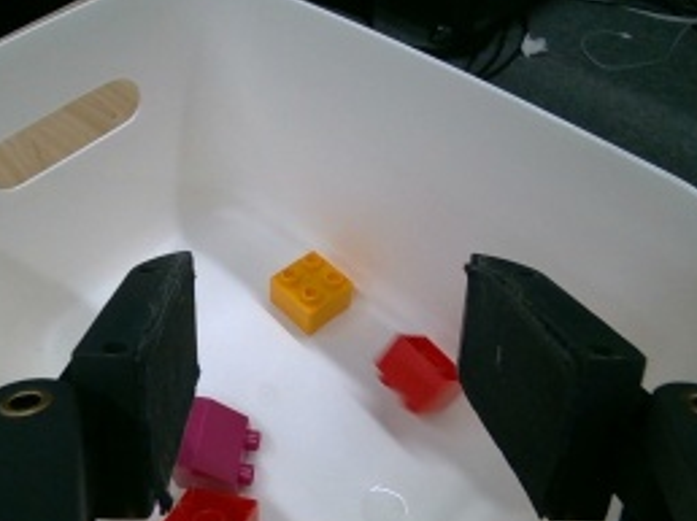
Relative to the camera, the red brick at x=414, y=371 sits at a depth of 27.0 centimetres.
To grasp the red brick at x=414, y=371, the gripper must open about 3.7 centimetres.
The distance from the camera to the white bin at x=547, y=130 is 18.6 centimetres.
